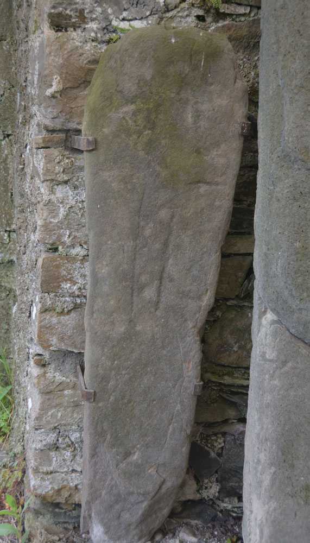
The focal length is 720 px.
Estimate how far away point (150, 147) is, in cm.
214.9
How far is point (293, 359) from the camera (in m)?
2.032
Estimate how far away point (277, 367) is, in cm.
205.5
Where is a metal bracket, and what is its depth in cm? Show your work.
Position in the image: (82, 388)
Opposite edges: (76, 364), (89, 401)
Apparent span = √((89 − 76)² + (401 − 364)²) = 39 px
Actual span ≈ 12.4 cm
Distance from the camera = focal length × actual span ÷ apparent span = 720 × 12.4 ÷ 39 = 228.9 cm
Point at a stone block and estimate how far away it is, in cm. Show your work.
Position in the image: (67, 78)
Opposite edges: (59, 128), (72, 32)
Apparent span = √((72 − 59)² + (128 − 32)²) = 97 px
Actual span ≈ 30.2 cm
Distance from the camera = focal length × actual span ÷ apparent span = 720 × 30.2 ÷ 97 = 224.2 cm
